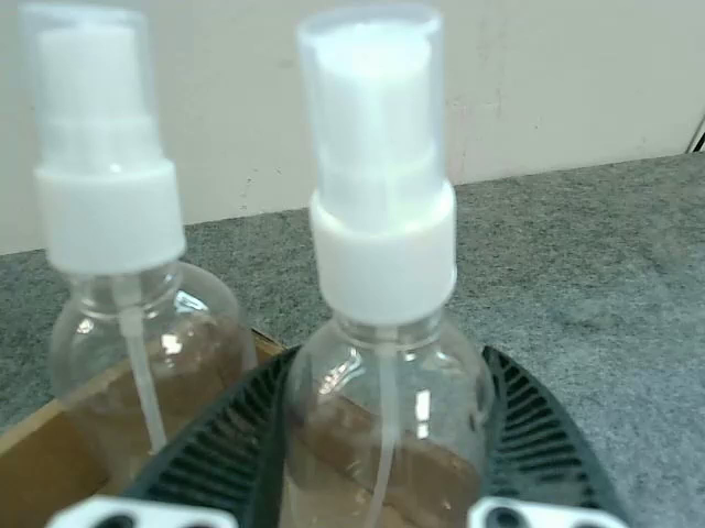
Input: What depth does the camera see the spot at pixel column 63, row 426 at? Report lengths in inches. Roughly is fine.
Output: I'd estimate 6 inches.
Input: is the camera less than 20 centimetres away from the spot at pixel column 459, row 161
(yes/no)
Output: no
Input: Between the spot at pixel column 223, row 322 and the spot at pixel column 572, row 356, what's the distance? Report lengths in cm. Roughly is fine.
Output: It's about 16 centimetres.
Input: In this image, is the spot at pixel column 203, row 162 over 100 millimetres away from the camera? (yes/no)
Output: yes
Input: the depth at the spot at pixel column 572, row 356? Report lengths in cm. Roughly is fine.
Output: 21 centimetres or so.
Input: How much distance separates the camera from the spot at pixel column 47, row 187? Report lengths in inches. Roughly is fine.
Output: About 3 inches from the camera.
